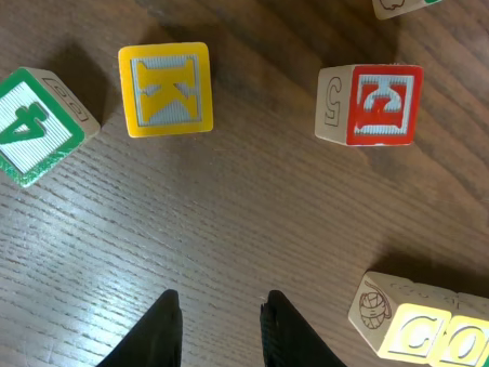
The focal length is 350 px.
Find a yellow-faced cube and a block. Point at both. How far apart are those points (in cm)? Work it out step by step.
Yellow-faced cube: pixel (164, 68), depth ≈ 11.8 cm
Block: pixel (29, 125), depth ≈ 11.7 cm
Difference across the image ≈ 4.9 cm
Depth difference = 11.8 - 11.7 = 0.1 cm
Distance = √(difference across the image² + depth difference²) = √(4.9² + 0.1²) = 4.9 cm
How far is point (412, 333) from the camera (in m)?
0.163
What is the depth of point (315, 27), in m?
0.151
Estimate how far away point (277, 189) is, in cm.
16.8
